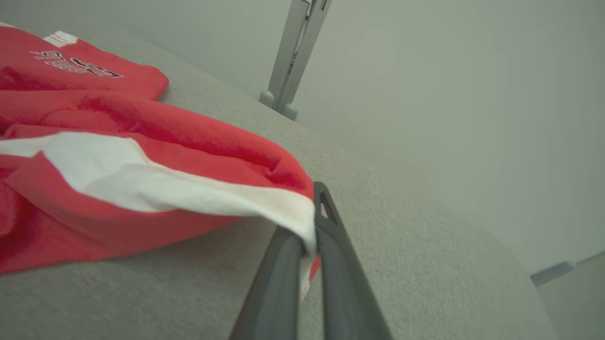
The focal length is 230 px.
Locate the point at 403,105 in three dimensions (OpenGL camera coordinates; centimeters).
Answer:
(23.7, 14.7, -53.8)

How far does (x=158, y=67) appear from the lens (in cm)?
30.2

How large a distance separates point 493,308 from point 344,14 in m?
0.535

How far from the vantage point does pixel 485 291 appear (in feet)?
0.810

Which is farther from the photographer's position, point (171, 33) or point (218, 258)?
point (171, 33)

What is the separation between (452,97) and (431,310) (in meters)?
0.459

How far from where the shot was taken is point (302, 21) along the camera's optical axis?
1.666ft

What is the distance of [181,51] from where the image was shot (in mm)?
631

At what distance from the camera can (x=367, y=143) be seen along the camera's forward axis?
2.042 feet

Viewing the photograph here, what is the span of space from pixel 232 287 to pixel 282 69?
539mm

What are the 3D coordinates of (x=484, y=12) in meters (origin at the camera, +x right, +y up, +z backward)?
(0.331, 0.283, -0.405)

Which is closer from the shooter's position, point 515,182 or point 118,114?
point 118,114

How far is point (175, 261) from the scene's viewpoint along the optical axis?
15.1 cm

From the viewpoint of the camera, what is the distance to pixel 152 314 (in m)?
0.129

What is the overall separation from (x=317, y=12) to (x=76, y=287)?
1.851ft

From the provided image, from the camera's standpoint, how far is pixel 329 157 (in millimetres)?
305

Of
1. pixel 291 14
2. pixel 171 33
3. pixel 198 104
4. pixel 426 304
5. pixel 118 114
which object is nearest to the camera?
pixel 118 114

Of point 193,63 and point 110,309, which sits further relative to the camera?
point 193,63

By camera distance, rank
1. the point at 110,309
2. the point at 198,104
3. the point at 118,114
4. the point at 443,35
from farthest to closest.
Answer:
the point at 443,35
the point at 198,104
the point at 118,114
the point at 110,309

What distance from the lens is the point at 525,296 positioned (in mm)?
274

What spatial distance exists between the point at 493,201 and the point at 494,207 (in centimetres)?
2.1

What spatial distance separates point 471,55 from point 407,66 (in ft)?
0.390

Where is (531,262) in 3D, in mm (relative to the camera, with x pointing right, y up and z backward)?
(692, -284, -673)
